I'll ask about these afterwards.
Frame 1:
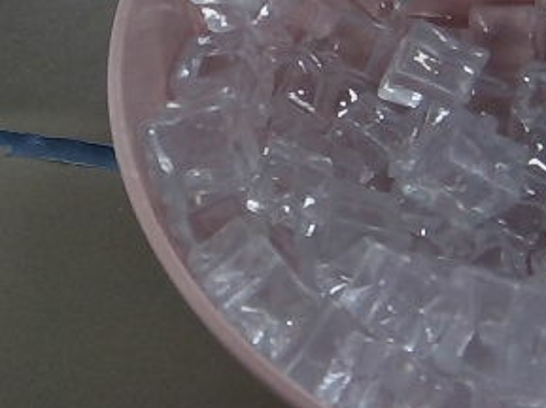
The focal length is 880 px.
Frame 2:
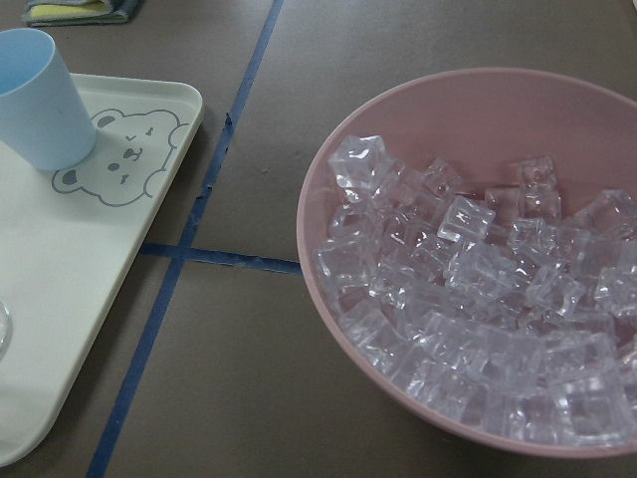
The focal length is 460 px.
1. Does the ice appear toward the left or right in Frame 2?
Right.
